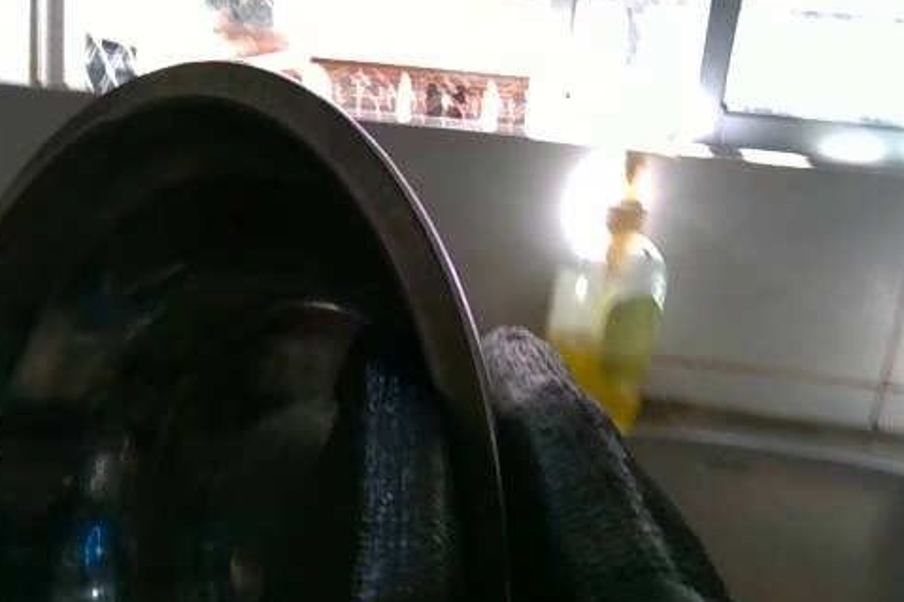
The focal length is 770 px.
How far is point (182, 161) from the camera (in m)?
0.137
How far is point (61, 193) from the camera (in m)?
0.148
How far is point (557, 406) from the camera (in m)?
0.072
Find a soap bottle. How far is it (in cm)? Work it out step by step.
Pixel: (608, 299)
Opposite edges: (558, 277), (663, 300)
Size in the image = √((663 − 558)² + (300 − 277)²) = 107 px
Actual size ≈ 6.9 cm
Depth = focal length × actual size ÷ size in the image = 770 × 6.9 ÷ 107 = 49.7 cm
